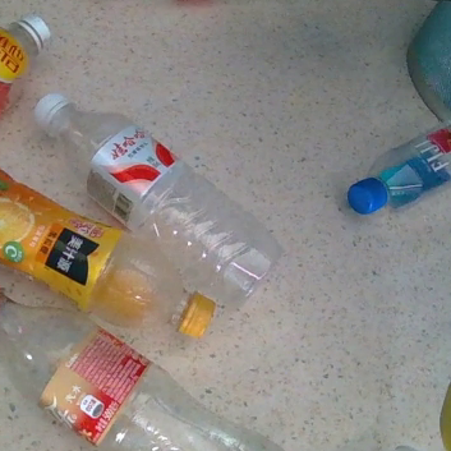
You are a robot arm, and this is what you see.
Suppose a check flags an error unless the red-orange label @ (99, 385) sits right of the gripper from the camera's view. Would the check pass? No.
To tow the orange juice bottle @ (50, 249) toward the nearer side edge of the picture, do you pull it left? Yes.
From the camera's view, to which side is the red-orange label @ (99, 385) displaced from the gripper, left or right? Left.
